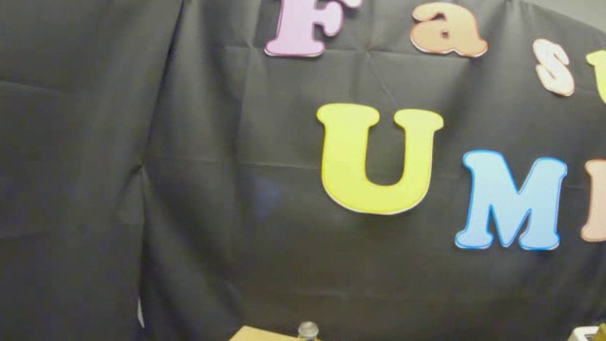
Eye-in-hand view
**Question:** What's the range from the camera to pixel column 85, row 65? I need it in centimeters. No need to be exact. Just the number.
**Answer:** 67

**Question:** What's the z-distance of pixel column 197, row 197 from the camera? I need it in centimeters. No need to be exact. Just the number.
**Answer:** 89

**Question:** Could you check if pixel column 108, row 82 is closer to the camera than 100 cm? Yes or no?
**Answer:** yes

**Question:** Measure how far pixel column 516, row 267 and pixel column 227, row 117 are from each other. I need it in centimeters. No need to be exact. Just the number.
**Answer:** 105

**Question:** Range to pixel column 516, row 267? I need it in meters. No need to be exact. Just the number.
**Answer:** 0.77

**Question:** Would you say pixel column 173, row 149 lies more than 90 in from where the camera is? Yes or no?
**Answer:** no

